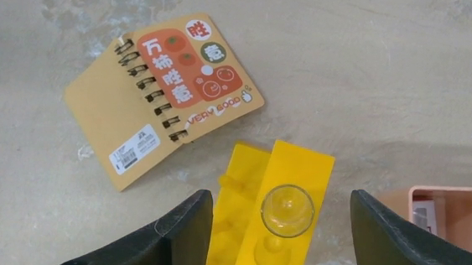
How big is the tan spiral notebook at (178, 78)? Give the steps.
True size ~ 14.5 cm
Opposite edges: (85, 134), (230, 48)
Apparent size = sqrt((230 - 85)**2 + (134 - 48)**2) = 169 px
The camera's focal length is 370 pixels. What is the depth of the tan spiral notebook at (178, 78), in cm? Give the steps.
Distance from the camera = focal length * true size / apparent size = 370 * 14.5 / 169 = 31.7 cm
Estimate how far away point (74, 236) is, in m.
0.302
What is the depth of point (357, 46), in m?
0.328
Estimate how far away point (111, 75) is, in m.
0.298
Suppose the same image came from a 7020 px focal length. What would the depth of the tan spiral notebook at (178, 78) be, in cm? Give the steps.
Distance from the camera = focal length * true size / apparent size = 7020 * 14.5 / 169 = 602.3 cm
